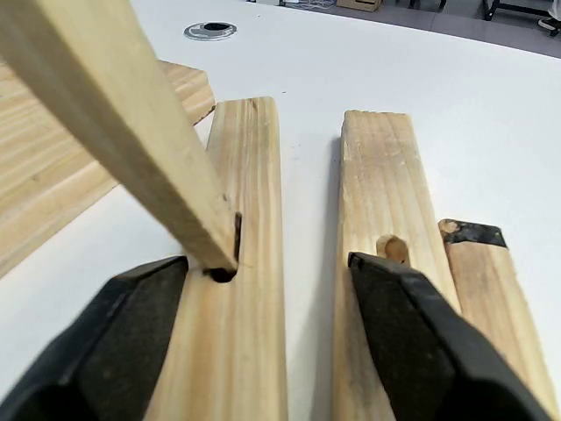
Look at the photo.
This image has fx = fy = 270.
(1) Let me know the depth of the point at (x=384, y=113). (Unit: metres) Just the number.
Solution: 0.158
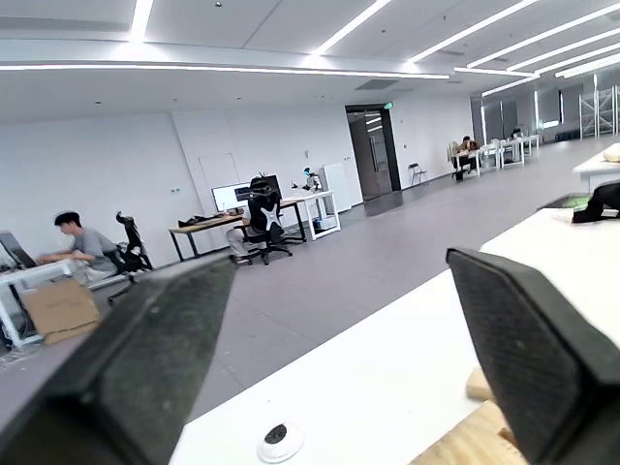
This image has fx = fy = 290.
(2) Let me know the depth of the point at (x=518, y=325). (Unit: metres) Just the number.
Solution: 0.063
